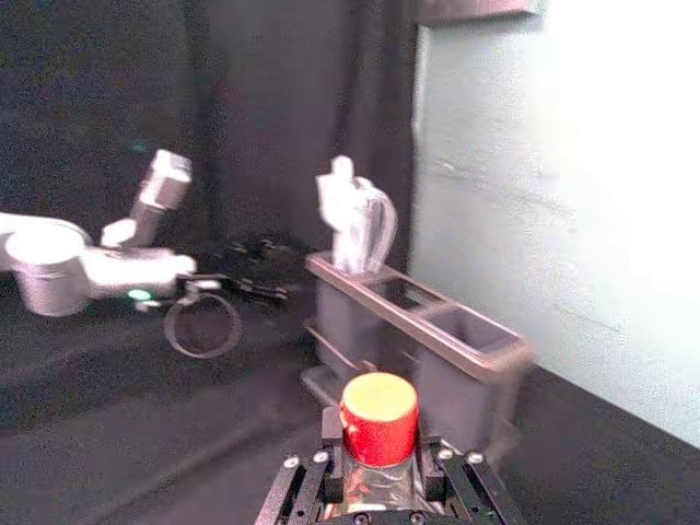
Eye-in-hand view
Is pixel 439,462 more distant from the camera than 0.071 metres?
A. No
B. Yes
B.
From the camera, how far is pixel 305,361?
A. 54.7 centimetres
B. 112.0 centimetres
A.
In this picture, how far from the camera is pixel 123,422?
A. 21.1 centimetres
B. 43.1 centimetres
B.
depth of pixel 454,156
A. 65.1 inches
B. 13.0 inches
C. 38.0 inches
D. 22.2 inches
C.
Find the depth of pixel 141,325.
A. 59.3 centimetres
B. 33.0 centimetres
A.
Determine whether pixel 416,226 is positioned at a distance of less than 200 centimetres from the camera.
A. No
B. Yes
B.
